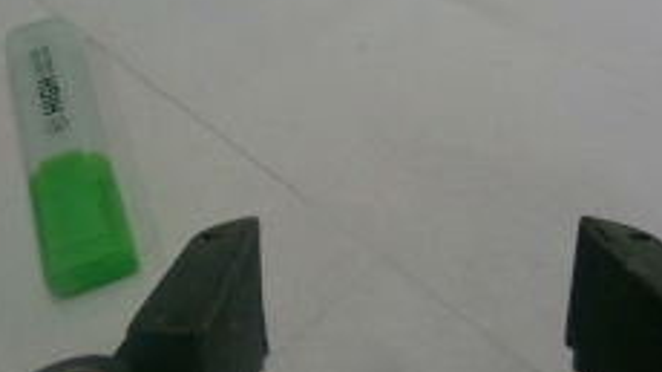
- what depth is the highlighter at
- 19 centimeters
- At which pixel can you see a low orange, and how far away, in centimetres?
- This image doesn't seem to have a low orange in it.
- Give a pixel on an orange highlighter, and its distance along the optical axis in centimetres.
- The camera can't see the orange highlighter from here.
